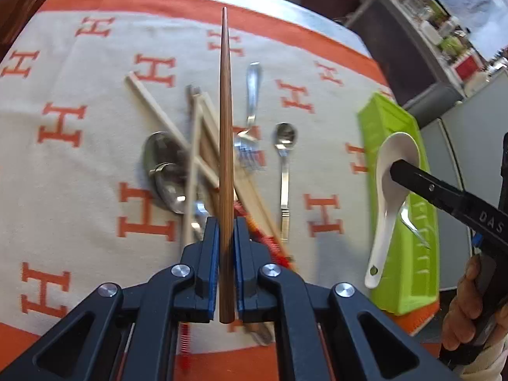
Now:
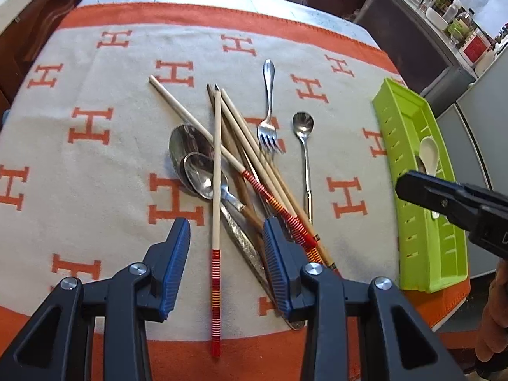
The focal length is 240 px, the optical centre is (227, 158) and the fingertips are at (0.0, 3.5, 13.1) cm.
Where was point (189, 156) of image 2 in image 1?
[163, 167]
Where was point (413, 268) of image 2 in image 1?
[384, 290]
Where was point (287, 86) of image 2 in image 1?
[272, 92]
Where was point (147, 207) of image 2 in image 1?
[116, 219]
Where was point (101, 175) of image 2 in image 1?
[70, 181]
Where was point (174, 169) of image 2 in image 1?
[146, 179]
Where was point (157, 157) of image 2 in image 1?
[129, 165]
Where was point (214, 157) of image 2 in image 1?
[189, 168]
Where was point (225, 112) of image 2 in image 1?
[205, 118]
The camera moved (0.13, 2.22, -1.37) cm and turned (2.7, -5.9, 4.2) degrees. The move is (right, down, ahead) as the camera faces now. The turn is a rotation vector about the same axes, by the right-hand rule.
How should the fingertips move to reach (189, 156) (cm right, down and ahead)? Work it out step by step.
Match in image 1: (163, 167)
Lens distortion: small
Corrected for the turn = (163, 167) rotated by (-2.7, 5.9, -4.2) degrees = (190, 182)
Parallax in y = 182 - 156 = 26 px
Pixels from centre = 182 - 158 = 24 px
Depth = (focal length × move down - pixels from centre × move ahead) / parallax = (240 × 2.22 - 24 × (-1.37)) / 26 = (532.8 - (-32.88)) / 26 = 565.68 / 26 = 21.8 cm
Right of the camera = (x - centre x) × depth / focal length = (189 - 227) × 21.8 / 240 = -3.5 cm
Down from the camera = (y - centre y) × depth / focal length = (156 - 158) × 21.8 / 240 = -0.2 cm
Offset = (right, down, depth) - fingertips = (-3.5, -0.2, 21.8) - (0.0, 3.5, 13.1) = (-3.5, -3.7, 8.7) cm
If I closed now, would that point be between the fingertips? no
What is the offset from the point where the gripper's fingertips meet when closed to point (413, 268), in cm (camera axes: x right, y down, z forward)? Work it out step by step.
Match in image 1: (384, 290)
Lens distortion: too large to triangulate
Depth ≈ 19.3 cm
Right of the camera ≈ 21.5 cm
Down from the camera ≈ 12.7 cm
Offset = (right, down, depth) - fingertips = (21.5, 12.7, 19.3) - (0.0, 3.5, 13.1) = (21.5, 9.2, 6.2) cm
If I closed now, would that point be between the fingertips? no
